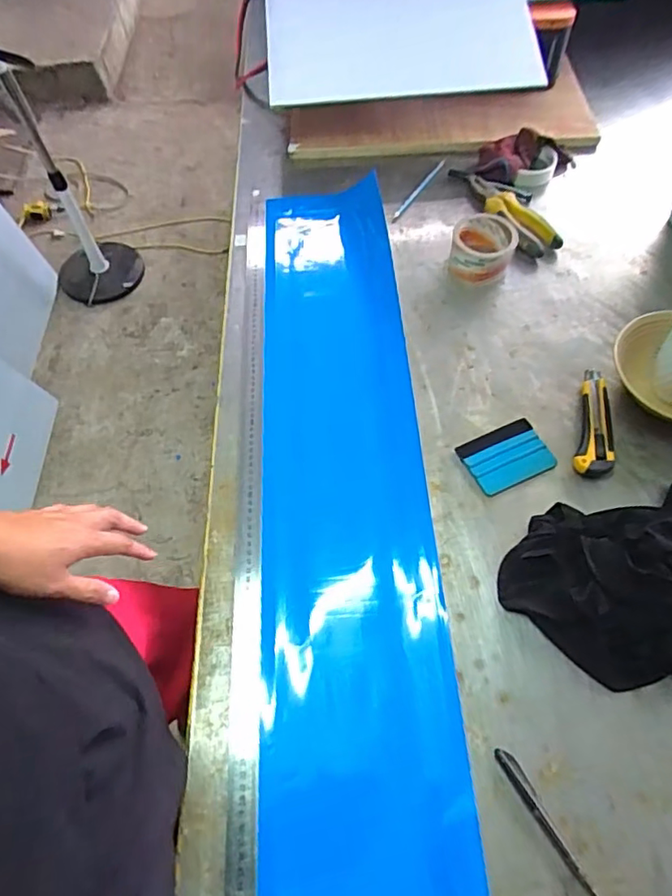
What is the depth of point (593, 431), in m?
0.668
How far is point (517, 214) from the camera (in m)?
0.844
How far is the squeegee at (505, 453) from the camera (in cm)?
66.8
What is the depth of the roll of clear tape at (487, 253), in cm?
81.1
